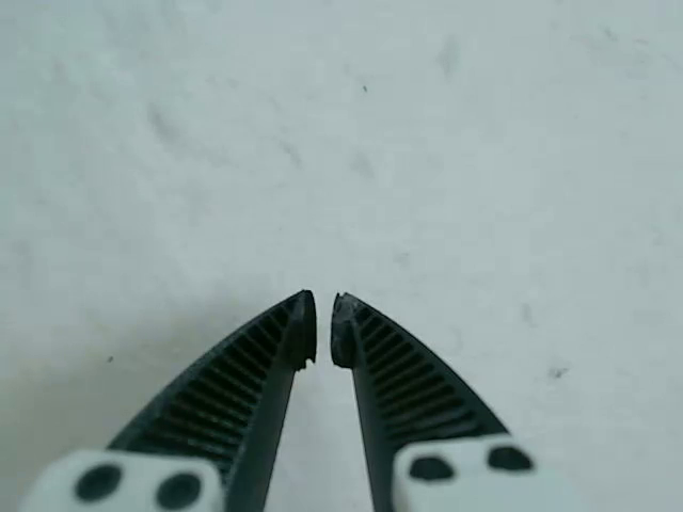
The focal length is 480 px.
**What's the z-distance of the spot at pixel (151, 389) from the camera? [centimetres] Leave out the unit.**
13.4

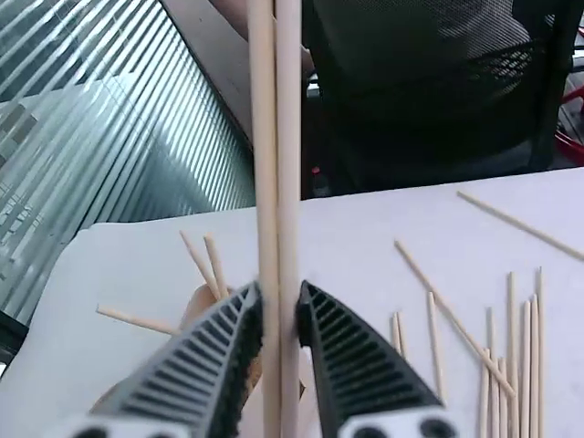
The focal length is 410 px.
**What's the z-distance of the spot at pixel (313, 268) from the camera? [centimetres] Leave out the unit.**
44.6

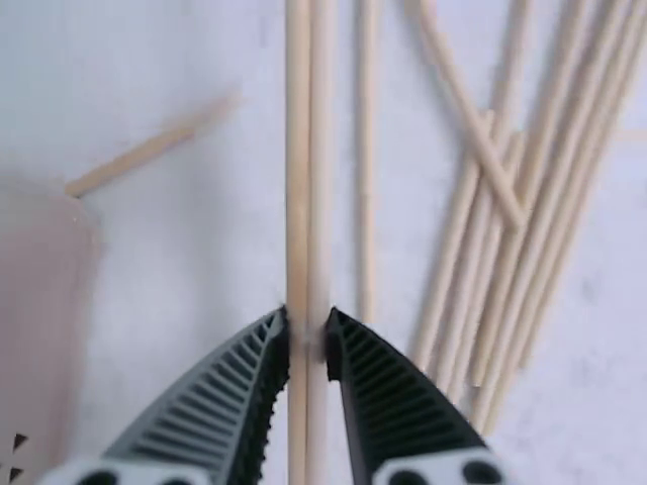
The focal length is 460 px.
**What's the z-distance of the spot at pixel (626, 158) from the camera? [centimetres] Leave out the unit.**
15.9

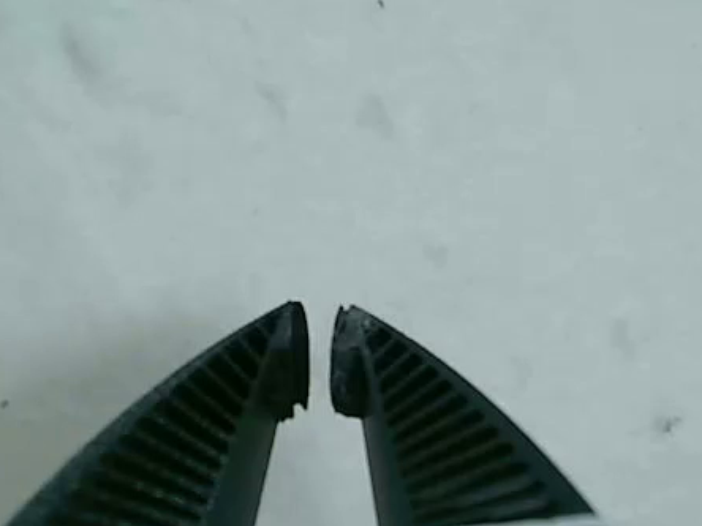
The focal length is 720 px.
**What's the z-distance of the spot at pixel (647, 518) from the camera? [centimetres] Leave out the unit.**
15.6

